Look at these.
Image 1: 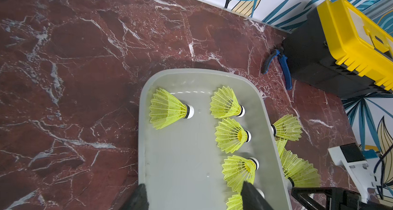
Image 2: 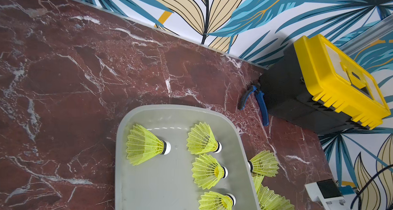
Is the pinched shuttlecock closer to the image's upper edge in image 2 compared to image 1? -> no
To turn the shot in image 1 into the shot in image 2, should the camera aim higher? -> yes
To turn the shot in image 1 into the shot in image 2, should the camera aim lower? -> no
